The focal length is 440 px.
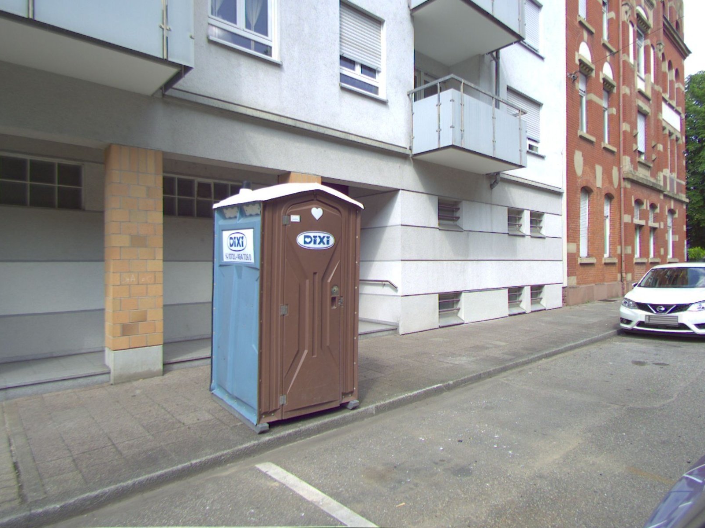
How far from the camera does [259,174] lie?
8030 millimetres

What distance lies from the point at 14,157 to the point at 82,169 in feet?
2.56

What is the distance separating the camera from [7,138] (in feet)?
18.3

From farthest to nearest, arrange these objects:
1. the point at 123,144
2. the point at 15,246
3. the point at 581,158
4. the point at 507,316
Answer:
the point at 581,158 → the point at 507,316 → the point at 15,246 → the point at 123,144

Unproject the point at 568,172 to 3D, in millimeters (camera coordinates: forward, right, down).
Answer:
(13855, 6803, -2777)

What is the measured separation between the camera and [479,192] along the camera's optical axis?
10557mm

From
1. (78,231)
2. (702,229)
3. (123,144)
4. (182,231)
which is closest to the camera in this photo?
(123,144)

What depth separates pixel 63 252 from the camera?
6.00 meters

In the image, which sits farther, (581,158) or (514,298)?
(581,158)

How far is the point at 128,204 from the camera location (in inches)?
211

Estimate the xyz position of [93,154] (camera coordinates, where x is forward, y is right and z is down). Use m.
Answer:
(6.21, -3.71, -1.51)

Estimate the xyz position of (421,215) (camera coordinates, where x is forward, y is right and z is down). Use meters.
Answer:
(9.08, 1.42, -0.97)

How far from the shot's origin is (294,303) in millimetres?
4024

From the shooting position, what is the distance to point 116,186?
5.24 meters

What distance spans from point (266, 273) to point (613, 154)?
56.2 ft

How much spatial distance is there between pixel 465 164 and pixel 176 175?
6.08 m

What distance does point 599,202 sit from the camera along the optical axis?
15.6 meters

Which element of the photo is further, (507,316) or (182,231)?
(507,316)

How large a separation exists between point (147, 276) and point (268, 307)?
2462 mm

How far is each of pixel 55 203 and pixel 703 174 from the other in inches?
1780

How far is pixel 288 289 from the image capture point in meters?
3.98

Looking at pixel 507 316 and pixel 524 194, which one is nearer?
pixel 507 316

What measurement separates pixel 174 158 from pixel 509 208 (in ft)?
28.8
